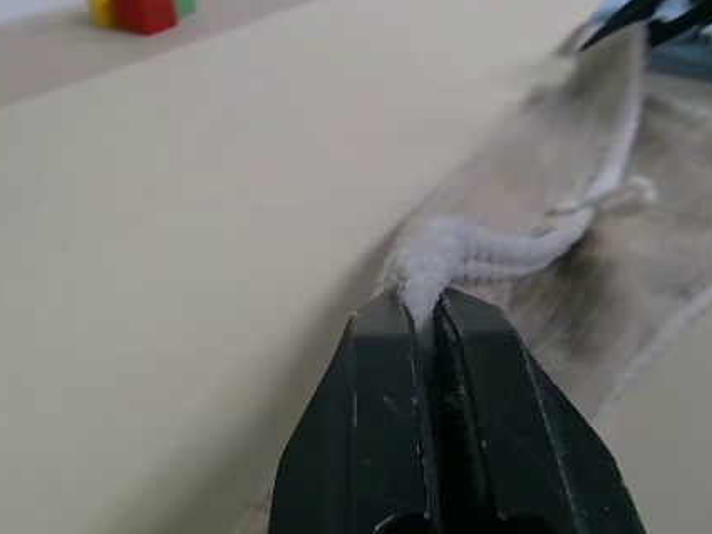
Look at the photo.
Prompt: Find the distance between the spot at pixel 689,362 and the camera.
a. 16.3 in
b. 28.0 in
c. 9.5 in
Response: c.

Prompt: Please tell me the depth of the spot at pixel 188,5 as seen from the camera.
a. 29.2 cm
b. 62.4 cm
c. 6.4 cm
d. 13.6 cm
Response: b.

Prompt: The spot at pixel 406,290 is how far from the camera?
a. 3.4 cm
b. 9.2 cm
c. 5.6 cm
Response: b.

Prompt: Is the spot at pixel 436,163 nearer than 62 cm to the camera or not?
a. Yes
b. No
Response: a.

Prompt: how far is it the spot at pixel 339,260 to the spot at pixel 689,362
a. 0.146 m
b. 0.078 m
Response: a.

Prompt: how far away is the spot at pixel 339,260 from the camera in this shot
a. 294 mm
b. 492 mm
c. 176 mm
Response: a.

